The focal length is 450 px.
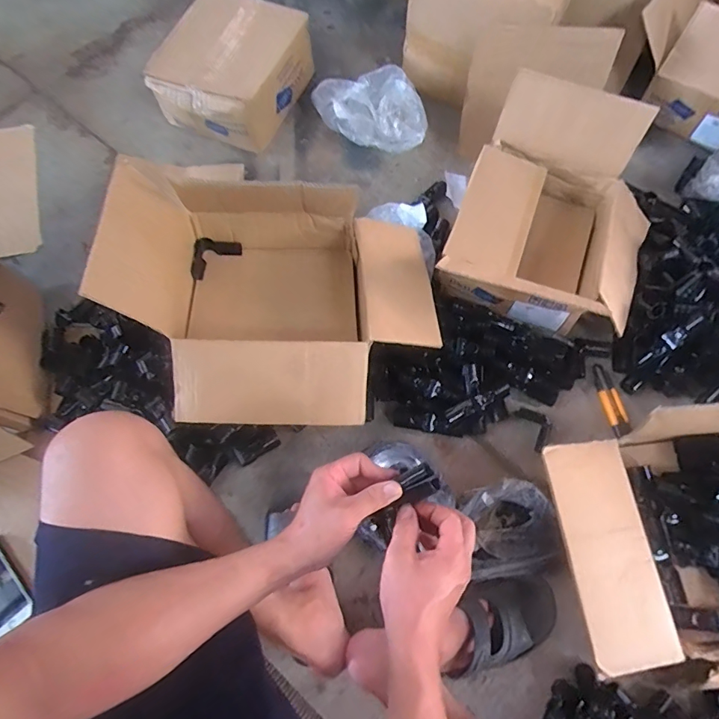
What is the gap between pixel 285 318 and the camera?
86.2 centimetres

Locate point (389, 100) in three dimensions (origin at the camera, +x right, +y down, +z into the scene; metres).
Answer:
(0.070, -0.598, 1.039)

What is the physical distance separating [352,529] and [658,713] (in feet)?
1.889

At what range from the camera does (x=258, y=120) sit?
1.058 meters

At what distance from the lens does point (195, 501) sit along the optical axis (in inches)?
20.90

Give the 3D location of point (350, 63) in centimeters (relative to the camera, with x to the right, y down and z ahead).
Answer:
(-2.7, -83.9, 127.6)

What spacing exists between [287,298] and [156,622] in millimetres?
586

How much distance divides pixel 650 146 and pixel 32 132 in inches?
60.98

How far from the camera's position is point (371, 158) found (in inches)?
43.58

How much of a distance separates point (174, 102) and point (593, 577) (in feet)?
4.331

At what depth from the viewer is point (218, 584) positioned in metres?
0.438

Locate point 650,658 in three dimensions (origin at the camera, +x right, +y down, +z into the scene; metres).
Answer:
(0.383, 0.393, 0.592)

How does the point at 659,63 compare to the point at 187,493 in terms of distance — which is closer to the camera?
the point at 187,493

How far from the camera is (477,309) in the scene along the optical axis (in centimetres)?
87.4

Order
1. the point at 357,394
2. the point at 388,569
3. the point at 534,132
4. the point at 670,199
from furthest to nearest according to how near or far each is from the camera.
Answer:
the point at 670,199 > the point at 534,132 > the point at 357,394 > the point at 388,569

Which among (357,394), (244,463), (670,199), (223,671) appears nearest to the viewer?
(223,671)

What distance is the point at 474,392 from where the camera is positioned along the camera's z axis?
84.3 centimetres

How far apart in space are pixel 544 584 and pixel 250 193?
824mm

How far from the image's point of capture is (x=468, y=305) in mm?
871

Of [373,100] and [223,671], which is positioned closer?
[223,671]

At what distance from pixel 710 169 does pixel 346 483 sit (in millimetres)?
1043

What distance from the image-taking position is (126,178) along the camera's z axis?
0.764 metres

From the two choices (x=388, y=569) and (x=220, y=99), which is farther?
(x=220, y=99)
